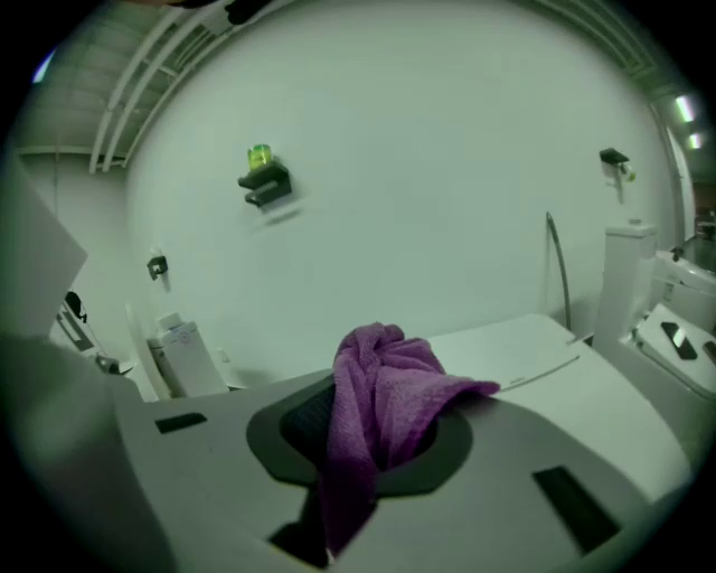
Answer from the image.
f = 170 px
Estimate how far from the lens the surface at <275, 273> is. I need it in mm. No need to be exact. That's 664 millimeters.
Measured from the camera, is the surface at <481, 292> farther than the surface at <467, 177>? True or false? true
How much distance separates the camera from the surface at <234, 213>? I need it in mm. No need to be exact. The depth is 622 millimeters.
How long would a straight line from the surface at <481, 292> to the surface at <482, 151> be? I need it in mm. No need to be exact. About 521 millimeters.
